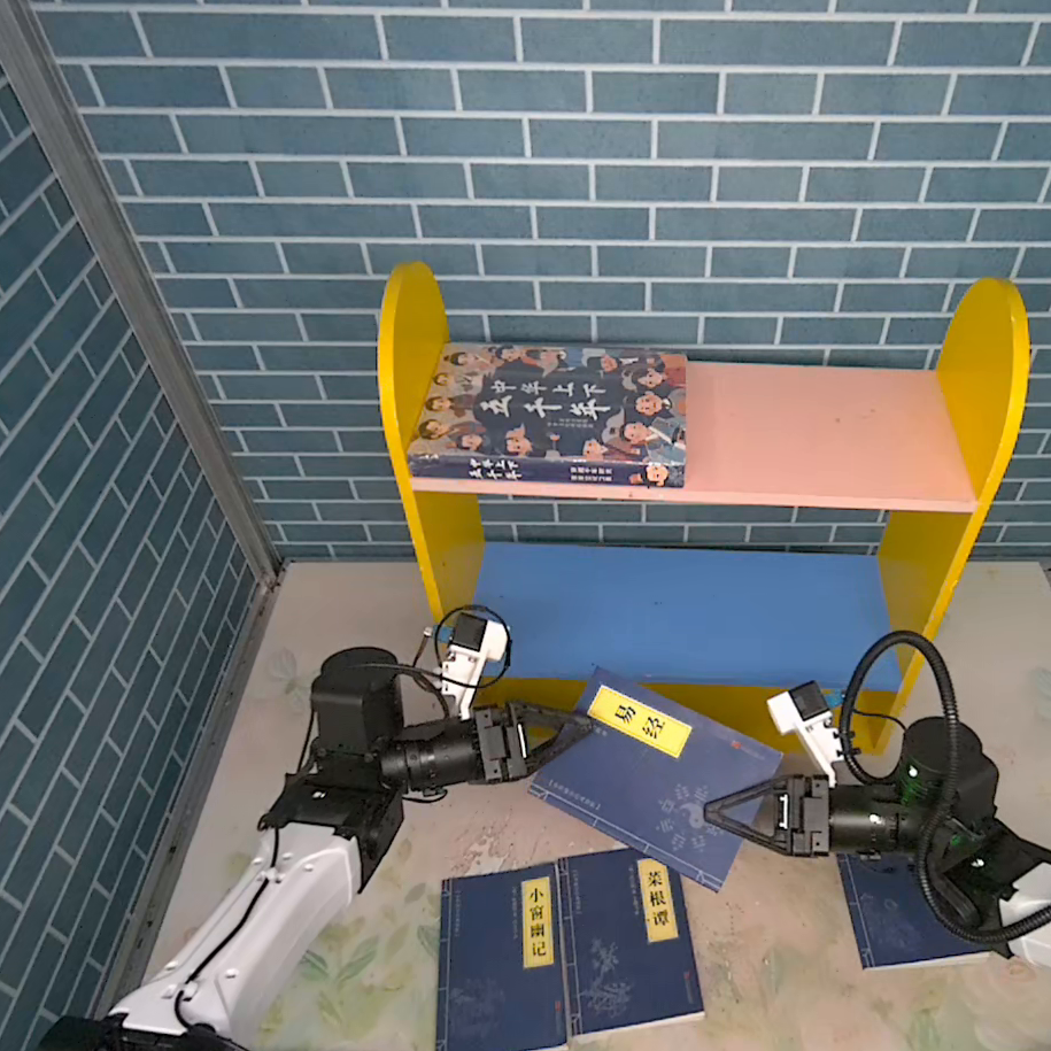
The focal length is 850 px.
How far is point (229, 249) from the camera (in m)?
0.93
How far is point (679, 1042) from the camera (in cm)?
82.3
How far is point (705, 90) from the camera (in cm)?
81.0
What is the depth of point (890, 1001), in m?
0.85
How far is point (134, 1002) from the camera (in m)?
0.45
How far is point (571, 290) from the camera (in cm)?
96.4
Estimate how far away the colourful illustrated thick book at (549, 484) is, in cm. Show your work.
Physical size: about 23.3 cm
Edges: (414, 480), (684, 488)
Size in pixels = sqrt((684 - 414)^2 + (488 - 480)^2) = 270 px
Distance from the camera = focal length * physical size / size in pixels = 850 * 23.3 / 270 = 73.4 cm
